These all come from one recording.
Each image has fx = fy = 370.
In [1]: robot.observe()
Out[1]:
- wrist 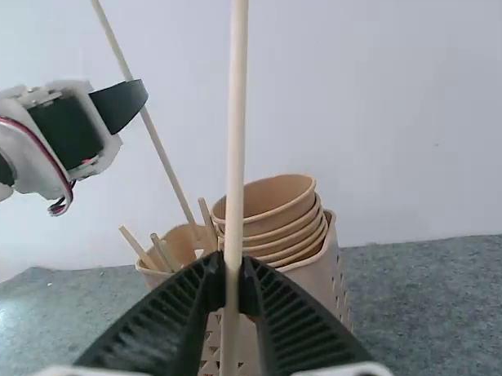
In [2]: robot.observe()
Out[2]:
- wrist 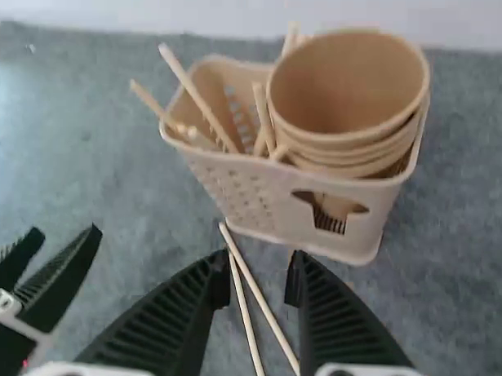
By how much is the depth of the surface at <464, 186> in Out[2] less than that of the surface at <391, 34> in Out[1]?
8.2 centimetres
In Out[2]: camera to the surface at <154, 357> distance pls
8.1 centimetres
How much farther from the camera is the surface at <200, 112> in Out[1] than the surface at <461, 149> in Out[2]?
17.1 centimetres
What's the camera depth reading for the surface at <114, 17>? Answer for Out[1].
50.7 centimetres
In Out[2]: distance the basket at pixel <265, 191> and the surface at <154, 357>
16.6 centimetres
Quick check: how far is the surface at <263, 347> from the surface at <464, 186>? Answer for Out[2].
22.7 centimetres
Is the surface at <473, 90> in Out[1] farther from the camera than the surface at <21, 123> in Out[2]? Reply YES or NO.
NO
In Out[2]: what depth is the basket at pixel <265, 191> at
24.1 centimetres
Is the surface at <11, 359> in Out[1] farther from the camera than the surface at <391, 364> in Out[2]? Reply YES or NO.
YES
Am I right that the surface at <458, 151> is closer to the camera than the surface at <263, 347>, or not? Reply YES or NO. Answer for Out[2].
NO
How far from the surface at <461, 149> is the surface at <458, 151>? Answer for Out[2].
0.3 centimetres
